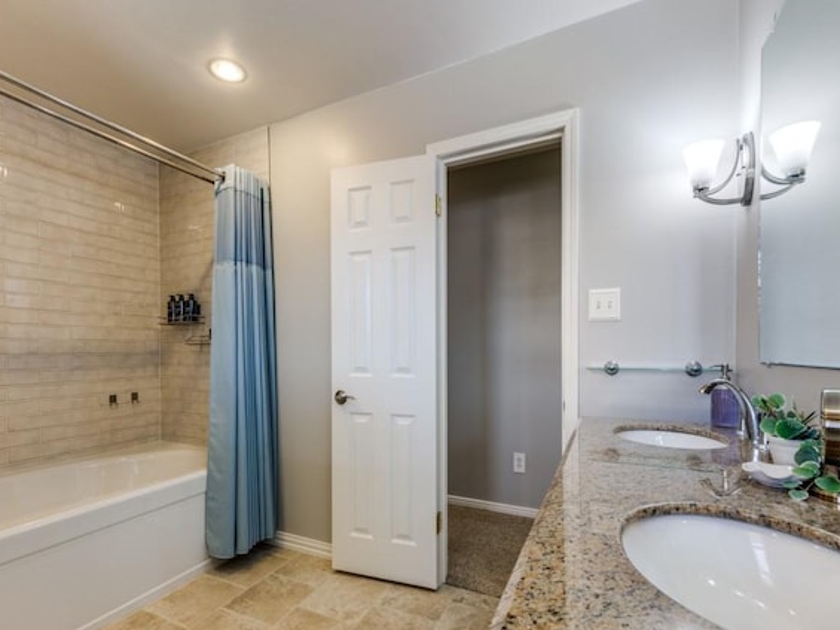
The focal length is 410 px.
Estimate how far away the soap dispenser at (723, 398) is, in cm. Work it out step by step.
Opposite edges: (724, 364), (726, 429)
Real span: about 22.2 cm
Apparent span = sqrt((726 - 724)^2 + (429 - 364)^2) = 65 px
Depth = focal length * real span / apparent span = 410 * 22.2 / 65 = 140.0 cm
